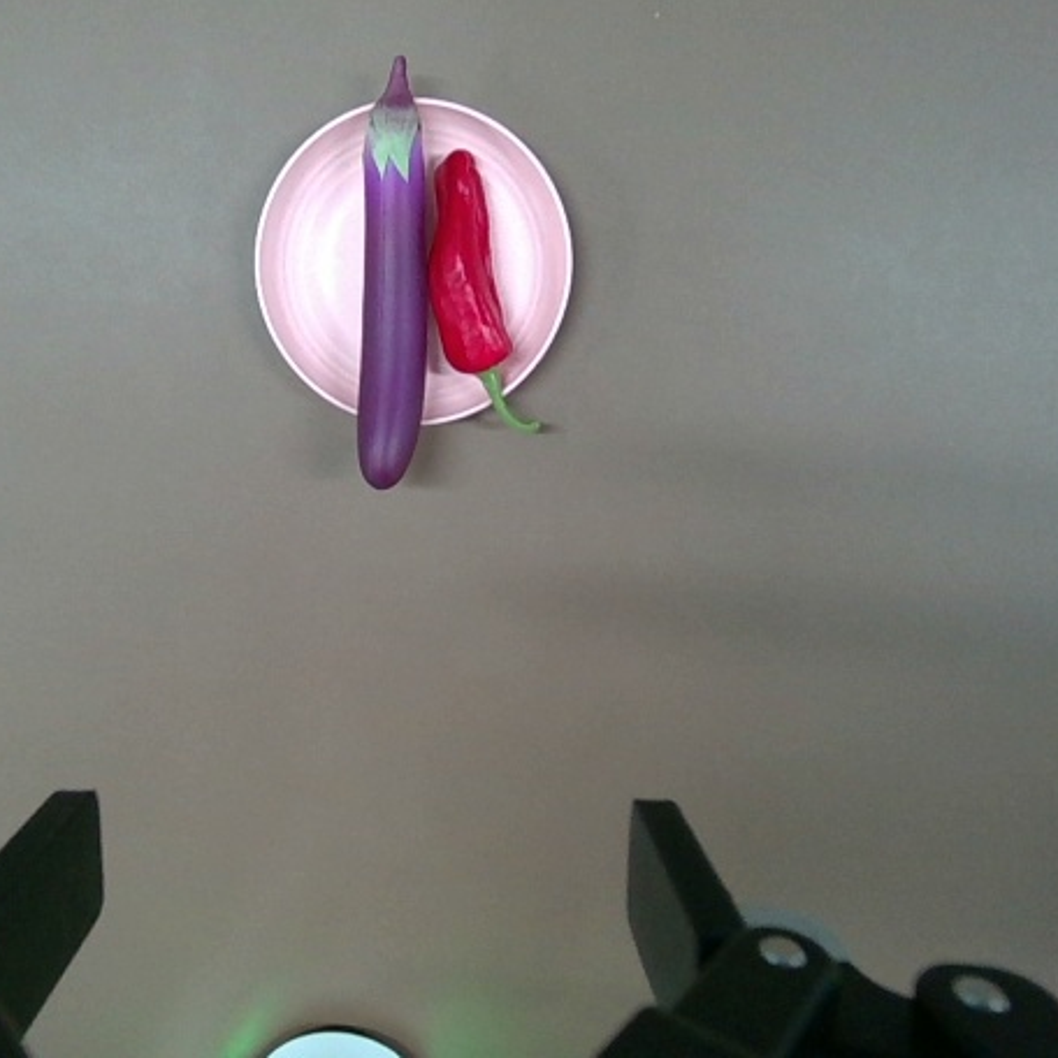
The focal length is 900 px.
Let me know the length of the long purple eggplant. No need to be exact. Answer: The maximum extent of the long purple eggplant is roughly 25 cm.
how wide would u say the long purple eggplant is
No need to be exact. Answer: The width across the long purple eggplant works out to 4 cm.
What's the distance from my viewpoint to the round pale pink plate? No need to be exact. Answer: Along the camera's viewing axis, the round pale pink plate is 58 cm out.
What is the direct line distance between the long purple eggplant at pixel <393, 351> and the round pale pink plate at pixel <309, 235>? No need to be exact. Answer: Taking depth into account, the long purple eggplant at pixel <393, 351> and the round pale pink plate at pixel <309, 235> are 11 cm apart.
